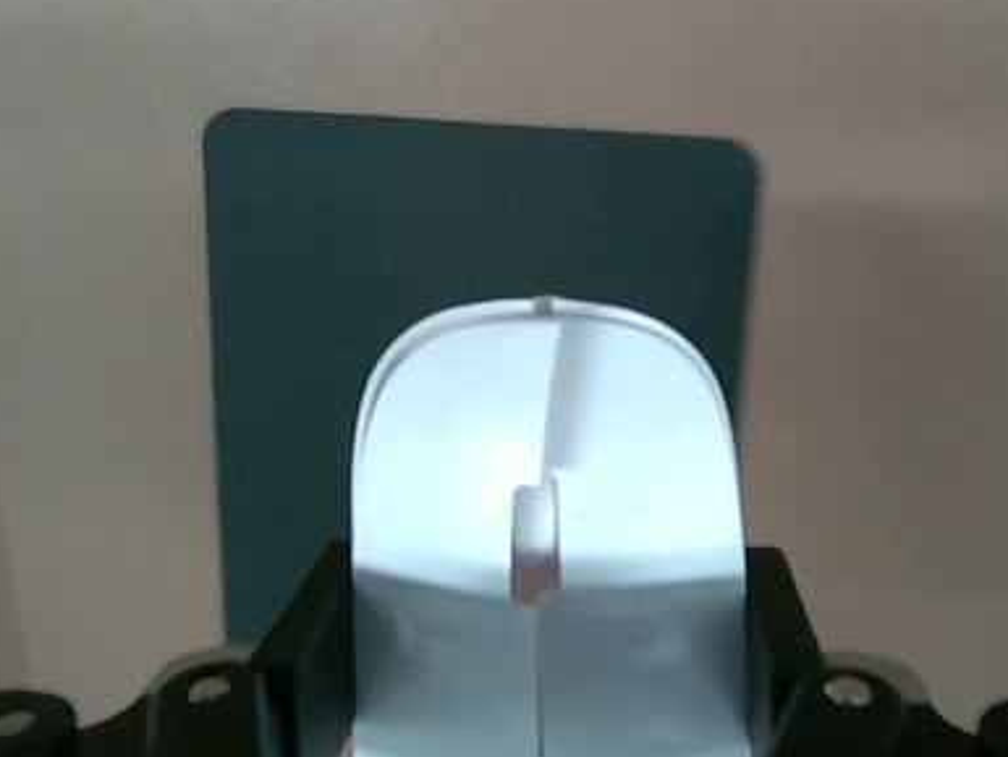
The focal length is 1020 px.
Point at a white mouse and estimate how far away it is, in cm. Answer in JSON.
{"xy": [545, 493], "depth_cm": 13.3}
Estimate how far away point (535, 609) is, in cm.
13.2
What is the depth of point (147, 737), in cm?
10.6
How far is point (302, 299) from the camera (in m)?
0.306
